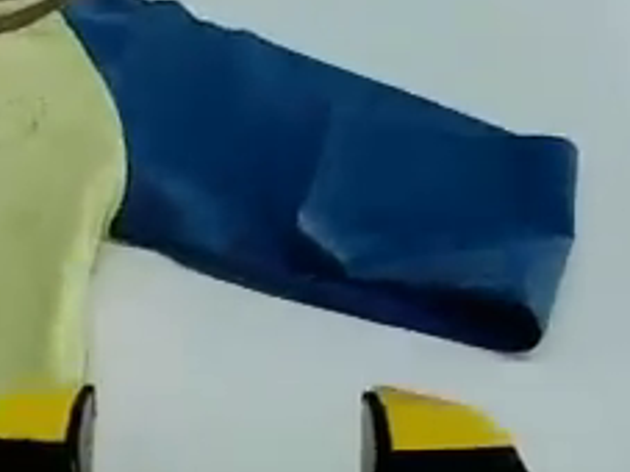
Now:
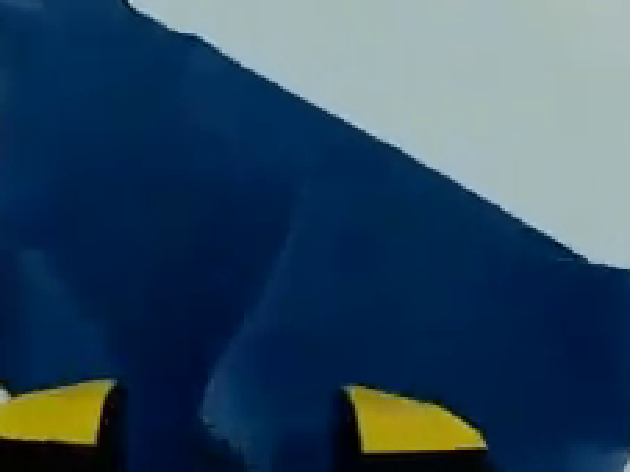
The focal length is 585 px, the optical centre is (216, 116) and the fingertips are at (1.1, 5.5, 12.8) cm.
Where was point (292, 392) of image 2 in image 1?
[359, 241]
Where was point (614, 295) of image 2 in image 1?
[543, 153]
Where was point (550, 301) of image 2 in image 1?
[503, 164]
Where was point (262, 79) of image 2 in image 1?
[300, 55]
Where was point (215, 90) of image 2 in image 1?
[269, 63]
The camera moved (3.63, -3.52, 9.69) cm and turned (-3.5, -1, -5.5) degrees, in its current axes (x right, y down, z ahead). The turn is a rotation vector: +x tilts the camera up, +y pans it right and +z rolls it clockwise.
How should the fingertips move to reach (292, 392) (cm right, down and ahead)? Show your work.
In image 1: (359, 241)
Lens distortion: too large to triangulate
Depth ~ 13.4 cm
Right of the camera ~ 1.9 cm
Down from the camera ~ 6.9 cm
From the fingertips = (right, down, depth) - fingertips = (1.9, 6.9, 13.4) - (1.1, 5.5, 12.8) = (0.8, 1.4, 0.6) cm
Would the fingertips close on that exact spot? maybe
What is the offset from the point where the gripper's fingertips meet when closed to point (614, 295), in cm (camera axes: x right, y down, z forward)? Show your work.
In image 1: (543, 153)
Lens distortion: too large to triangulate
Depth ~ 13.8 cm
Right of the camera ~ 11.7 cm
Down from the camera ~ 5.3 cm
From the fingertips = (right, down, depth) - fingertips = (11.7, 5.3, 13.8) - (1.1, 5.5, 12.8) = (10.6, -0.2, 1.0) cm
Would the fingertips close on that exact spot? no
